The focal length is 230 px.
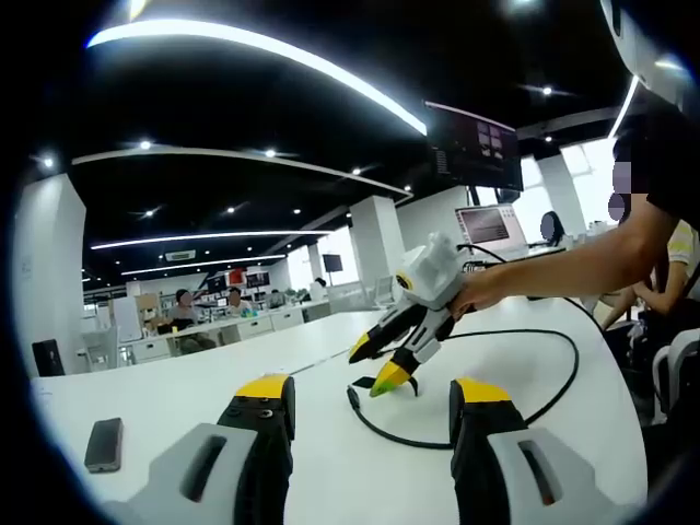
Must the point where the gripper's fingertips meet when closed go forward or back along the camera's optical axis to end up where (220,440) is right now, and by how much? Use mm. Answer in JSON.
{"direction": "back", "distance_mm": 79}

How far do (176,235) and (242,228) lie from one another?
166.3 cm

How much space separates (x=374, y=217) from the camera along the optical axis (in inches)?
178.90

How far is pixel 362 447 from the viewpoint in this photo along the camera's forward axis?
0.190m

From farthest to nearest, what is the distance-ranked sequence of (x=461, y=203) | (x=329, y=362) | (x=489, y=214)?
(x=461, y=203), (x=489, y=214), (x=329, y=362)

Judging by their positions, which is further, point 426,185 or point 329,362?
point 426,185

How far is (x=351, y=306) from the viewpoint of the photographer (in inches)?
104.53

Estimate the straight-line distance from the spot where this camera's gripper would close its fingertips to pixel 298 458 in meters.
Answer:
0.175

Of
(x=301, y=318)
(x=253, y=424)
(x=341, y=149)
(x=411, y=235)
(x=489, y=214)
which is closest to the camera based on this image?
(x=253, y=424)

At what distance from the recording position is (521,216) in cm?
383.8

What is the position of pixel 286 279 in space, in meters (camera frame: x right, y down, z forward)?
(-2.270, 0.283, 6.076)

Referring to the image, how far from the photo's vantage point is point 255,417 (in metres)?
0.065

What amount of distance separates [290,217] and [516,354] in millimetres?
5381

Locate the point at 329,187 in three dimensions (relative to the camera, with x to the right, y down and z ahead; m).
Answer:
(-0.760, -1.596, 4.291)

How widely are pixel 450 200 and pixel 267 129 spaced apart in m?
3.922

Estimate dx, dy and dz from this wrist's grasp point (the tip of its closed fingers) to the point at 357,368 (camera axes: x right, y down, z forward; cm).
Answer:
(-2.1, 15.0, 31.4)

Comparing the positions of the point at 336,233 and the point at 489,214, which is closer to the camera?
the point at 489,214

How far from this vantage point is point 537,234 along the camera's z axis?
3.628 meters

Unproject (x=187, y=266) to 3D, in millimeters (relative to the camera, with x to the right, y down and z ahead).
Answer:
(-5040, -79, 4981)

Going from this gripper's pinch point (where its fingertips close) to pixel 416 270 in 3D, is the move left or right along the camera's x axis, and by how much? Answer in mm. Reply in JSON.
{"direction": "right", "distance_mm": 58}

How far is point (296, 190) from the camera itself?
4105 mm

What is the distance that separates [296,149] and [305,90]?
108.7cm

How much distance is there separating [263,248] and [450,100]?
5.840 meters

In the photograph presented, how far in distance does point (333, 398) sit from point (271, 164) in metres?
3.645

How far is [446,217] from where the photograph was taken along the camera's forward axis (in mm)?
4791

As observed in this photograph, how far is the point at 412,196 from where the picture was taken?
521.6cm

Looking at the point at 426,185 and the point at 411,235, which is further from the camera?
the point at 411,235
